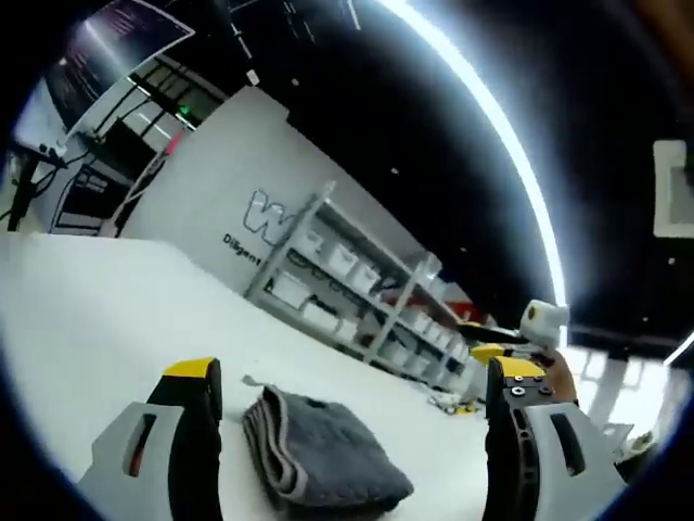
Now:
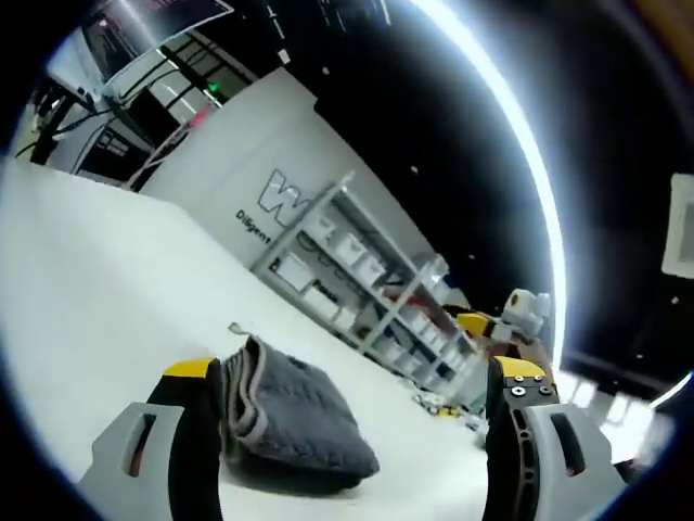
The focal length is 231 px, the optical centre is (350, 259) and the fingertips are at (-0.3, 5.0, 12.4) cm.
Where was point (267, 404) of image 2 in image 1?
[301, 456]
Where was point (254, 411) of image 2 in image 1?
[292, 468]
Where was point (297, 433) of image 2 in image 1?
[336, 479]
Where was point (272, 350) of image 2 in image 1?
[290, 395]
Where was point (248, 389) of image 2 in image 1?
[278, 443]
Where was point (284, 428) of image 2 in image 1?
[323, 477]
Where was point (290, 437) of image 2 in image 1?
[331, 485]
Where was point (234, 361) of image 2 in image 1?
[255, 413]
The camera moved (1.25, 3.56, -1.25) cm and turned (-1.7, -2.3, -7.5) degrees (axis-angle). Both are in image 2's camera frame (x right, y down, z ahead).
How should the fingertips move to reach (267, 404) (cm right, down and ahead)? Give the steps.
Same point in image 1: (301, 456)
Lens distortion: too large to triangulate
Depth by eye ≈ 16.2 cm
Right of the camera ≈ -7.2 cm
Down from the camera ≈ 12.6 cm
From the fingertips = (right, down, depth) − fingertips = (-7.2, 12.6, 16.2) − (-0.3, 5.0, 12.4) = (-6.9, 7.6, 3.8) cm
If I closed now, would that point be between the fingertips? no
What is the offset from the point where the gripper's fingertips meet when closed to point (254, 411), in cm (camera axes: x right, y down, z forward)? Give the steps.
Same point in image 1: (292, 468)
Lens distortion: too large to triangulate
Depth by eye ≈ 13.6 cm
Right of the camera ≈ -7.4 cm
Down from the camera ≈ 11.7 cm
From the fingertips = (right, down, depth) − fingertips = (-7.4, 11.7, 13.6) − (-0.3, 5.0, 12.4) = (-7.1, 6.7, 1.2) cm
If I closed now, would that point be between the fingertips? no
